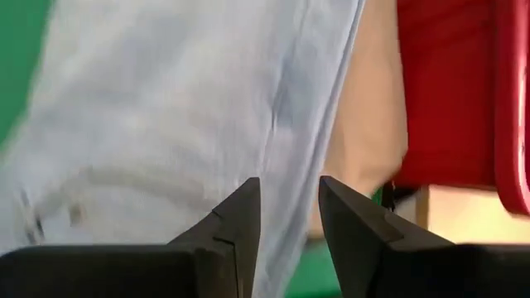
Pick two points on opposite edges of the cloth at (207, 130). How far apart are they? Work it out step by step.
Actual span ~ 22.7 cm
Edge pixels: (29, 99), (325, 151)
Apparent span = sqrt((325 - 29)**2 + (151 - 99)**2) = 301 px
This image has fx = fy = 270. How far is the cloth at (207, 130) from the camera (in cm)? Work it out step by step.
Distance = focal length * actual span / apparent span = 270 * 22.7 / 301 = 20.4 cm
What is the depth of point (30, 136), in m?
0.180
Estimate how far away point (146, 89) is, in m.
0.200
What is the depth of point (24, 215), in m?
0.175
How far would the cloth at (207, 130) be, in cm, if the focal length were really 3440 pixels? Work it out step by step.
Distance = focal length * actual span / apparent span = 3440 * 22.7 / 301 = 259.4 cm
